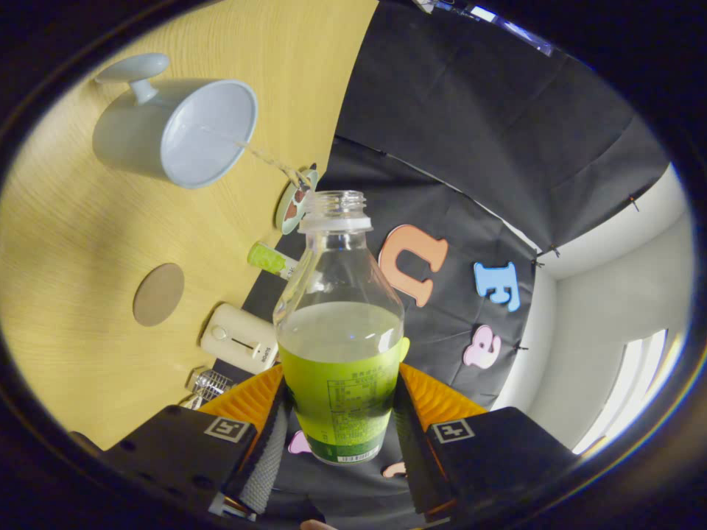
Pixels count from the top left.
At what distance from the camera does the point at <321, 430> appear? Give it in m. 0.101 meters
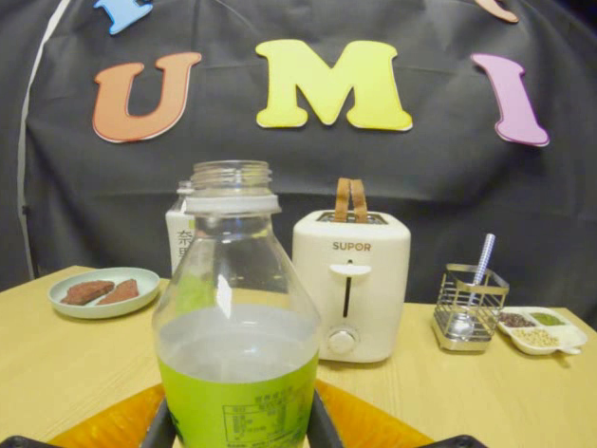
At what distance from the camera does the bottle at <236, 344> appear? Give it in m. 0.088 meters
